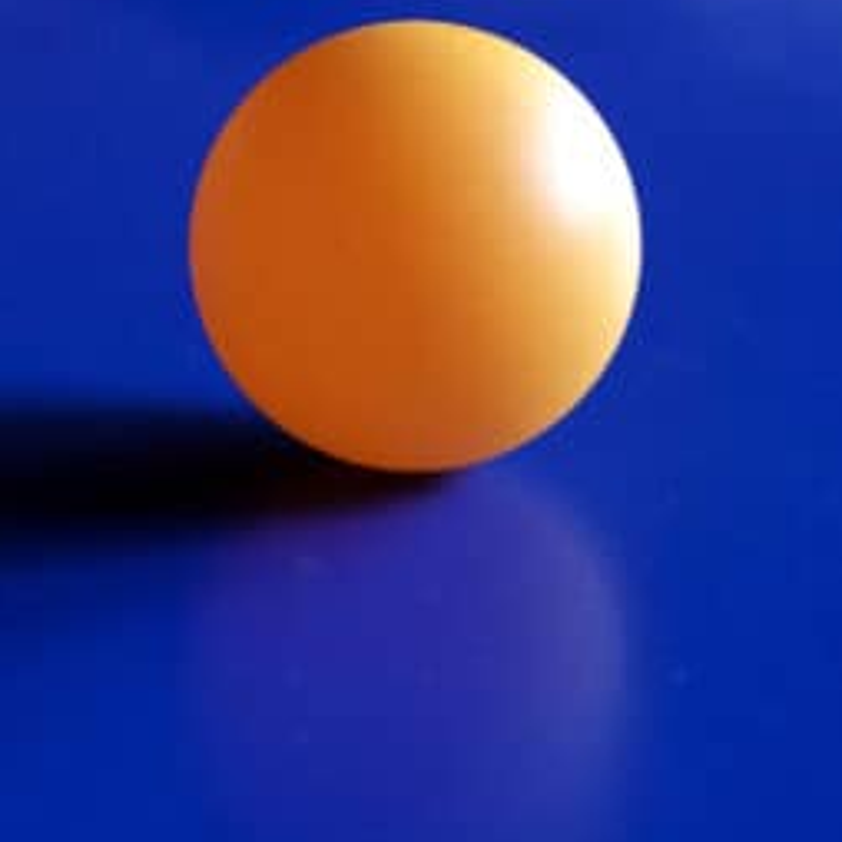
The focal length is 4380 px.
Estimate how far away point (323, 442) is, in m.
0.429
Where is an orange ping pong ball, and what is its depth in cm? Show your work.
Position in the image: (416, 246)
Opposite edges: (190, 246), (641, 246)
Size in pixels = 641 − 190 = 451 px
Actual size ≈ 4.3 cm
Distance from the camera = focal length × actual size ÷ size in pixels = 4380 × 4.3 ÷ 451 = 41.8 cm
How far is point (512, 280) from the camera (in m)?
0.417
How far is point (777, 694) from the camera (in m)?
0.396
